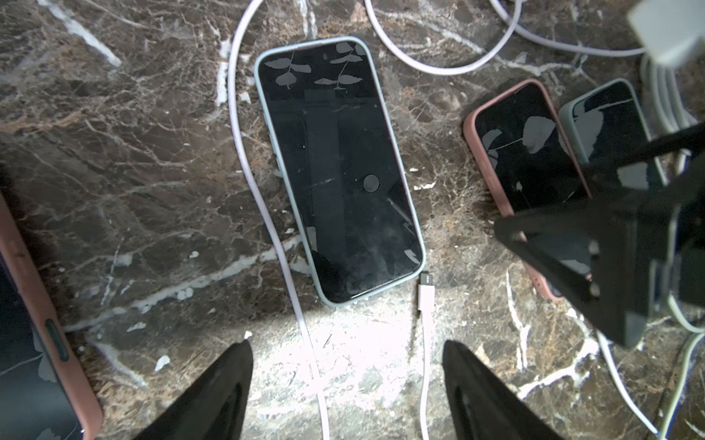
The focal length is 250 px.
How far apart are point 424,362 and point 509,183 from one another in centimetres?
13.3

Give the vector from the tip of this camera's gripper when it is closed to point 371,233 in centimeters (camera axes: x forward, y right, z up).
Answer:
(6.1, 1.6, 3.9)

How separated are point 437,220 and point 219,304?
0.149 meters

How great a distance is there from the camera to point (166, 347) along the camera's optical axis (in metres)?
0.136

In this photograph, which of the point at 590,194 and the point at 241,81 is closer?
the point at 241,81

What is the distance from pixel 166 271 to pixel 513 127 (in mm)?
246

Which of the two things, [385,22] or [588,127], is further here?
[588,127]

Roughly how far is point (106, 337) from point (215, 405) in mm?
107

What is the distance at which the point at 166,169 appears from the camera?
140 millimetres

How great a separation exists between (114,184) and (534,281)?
0.286 metres

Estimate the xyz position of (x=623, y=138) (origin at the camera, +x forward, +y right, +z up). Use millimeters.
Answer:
(205, 232, 58)

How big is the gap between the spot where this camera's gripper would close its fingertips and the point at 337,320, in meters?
0.064

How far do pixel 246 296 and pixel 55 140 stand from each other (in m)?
0.125

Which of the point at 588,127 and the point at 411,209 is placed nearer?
the point at 411,209

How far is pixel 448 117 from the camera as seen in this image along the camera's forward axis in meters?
0.182

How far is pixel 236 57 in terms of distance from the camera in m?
0.148

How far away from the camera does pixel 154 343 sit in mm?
135

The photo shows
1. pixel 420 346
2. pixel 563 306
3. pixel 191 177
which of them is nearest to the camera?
pixel 191 177

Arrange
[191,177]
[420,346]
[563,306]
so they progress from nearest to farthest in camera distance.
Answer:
[191,177] → [420,346] → [563,306]

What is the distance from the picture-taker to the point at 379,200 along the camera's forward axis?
0.521 ft

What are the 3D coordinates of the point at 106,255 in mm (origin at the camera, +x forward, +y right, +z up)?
(132, -128, -21)

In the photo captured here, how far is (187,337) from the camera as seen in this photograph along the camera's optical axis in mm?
138

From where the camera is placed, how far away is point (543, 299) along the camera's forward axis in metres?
0.194

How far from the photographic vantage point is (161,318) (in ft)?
0.446

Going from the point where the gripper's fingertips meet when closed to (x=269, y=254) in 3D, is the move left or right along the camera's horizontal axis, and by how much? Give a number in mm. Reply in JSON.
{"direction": "left", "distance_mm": 47}

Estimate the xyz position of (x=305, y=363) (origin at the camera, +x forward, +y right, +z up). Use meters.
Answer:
(0.152, -0.025, -0.086)

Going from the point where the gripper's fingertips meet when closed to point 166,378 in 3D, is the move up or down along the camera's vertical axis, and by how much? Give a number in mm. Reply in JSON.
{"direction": "down", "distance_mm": 34}
